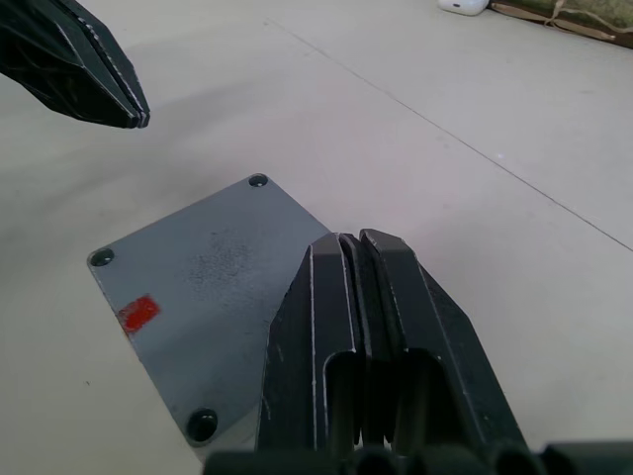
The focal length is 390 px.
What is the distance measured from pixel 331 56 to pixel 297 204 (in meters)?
0.29

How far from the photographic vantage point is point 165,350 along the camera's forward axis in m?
0.10

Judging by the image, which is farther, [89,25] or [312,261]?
[89,25]

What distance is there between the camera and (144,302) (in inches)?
4.47

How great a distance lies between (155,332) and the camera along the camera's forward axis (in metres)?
0.11

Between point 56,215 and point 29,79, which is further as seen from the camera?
point 56,215

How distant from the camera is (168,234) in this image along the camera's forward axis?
0.13 metres

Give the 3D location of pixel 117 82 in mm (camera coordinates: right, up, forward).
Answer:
(-73, 56, 139)

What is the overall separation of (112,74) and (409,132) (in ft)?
0.66

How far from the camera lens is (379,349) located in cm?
6.0

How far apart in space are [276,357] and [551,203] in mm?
222

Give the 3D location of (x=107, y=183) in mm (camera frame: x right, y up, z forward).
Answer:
(-126, 31, 230)

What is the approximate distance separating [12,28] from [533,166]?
27.4 centimetres

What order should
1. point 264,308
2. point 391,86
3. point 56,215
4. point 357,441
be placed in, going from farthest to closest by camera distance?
point 391,86 → point 56,215 → point 264,308 → point 357,441

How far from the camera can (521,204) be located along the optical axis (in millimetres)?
224

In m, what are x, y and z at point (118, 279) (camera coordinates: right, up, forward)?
(-0.062, -0.013, 0.119)

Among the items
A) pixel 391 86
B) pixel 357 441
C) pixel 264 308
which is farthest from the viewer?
pixel 391 86

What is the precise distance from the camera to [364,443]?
6.4cm

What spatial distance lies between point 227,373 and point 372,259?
1.99 inches

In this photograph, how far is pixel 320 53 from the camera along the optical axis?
387 mm

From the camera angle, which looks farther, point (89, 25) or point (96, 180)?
point (96, 180)

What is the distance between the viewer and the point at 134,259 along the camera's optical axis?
4.90 inches

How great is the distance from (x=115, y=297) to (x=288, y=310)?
7.2 cm
